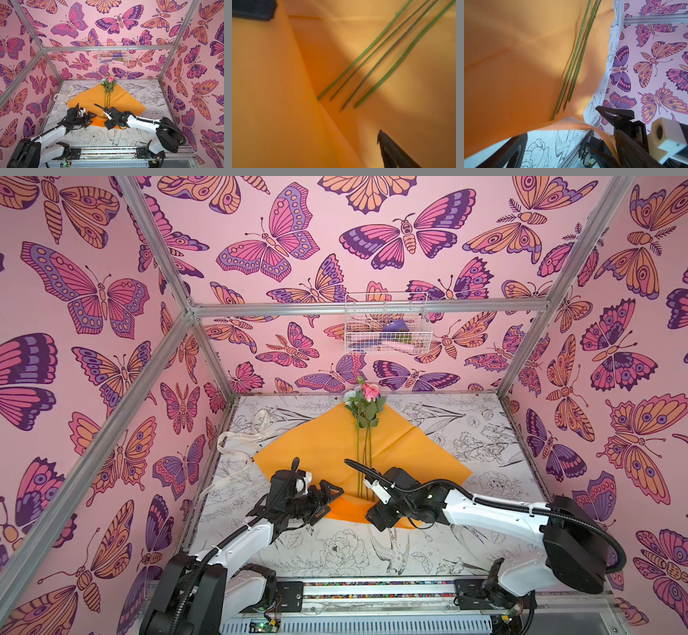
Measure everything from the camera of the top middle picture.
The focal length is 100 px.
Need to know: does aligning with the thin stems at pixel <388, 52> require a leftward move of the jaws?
No
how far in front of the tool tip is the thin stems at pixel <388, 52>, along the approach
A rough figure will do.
~10 cm
